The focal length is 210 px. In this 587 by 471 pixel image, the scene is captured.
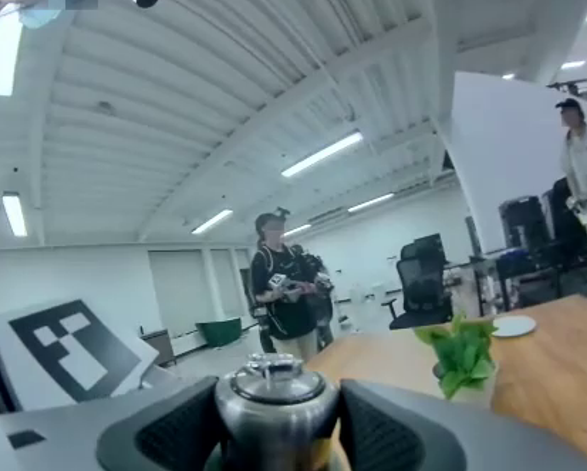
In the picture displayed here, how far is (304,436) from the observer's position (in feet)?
0.17

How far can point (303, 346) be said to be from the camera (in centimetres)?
131.1

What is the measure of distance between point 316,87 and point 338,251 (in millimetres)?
3728

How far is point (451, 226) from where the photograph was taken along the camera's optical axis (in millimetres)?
4228

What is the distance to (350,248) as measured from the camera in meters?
4.92

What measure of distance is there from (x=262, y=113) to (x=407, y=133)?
229.4cm

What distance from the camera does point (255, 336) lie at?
4.11m

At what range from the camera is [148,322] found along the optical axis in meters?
3.21

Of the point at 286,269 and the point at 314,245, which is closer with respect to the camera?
the point at 286,269

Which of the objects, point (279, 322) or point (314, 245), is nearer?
point (279, 322)

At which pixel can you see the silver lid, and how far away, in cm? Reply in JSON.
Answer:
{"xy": [275, 420], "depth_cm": 5.4}

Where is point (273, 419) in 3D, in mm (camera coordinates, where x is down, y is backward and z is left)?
(59, -54, 6)

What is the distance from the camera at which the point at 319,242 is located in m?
5.21

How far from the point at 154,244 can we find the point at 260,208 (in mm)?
2267

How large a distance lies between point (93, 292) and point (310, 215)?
15.151 feet

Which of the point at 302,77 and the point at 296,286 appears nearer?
the point at 296,286

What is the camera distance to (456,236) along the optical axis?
4.15 metres

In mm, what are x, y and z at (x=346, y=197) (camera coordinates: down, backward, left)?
(-868, -4794, -1171)
